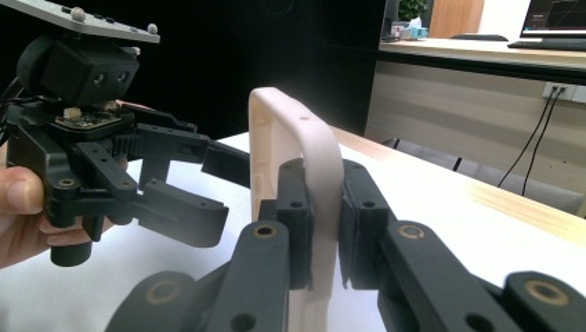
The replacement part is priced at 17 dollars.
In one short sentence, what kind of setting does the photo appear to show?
The photo appears to show an indoor workspace, such as an office or a laboratory, with desks.
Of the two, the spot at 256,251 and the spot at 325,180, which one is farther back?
Probably the spot at 325,180.
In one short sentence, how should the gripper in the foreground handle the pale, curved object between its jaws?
It should hold the object with a gentle, even grip so that the thin piece neither slips nor bends.
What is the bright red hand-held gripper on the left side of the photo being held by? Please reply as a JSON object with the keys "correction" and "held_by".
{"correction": "The gripper on the left is black, not bright red.", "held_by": "a person's hand"}
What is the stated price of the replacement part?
17 dollars
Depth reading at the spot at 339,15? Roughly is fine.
Looks like 135 centimeters.
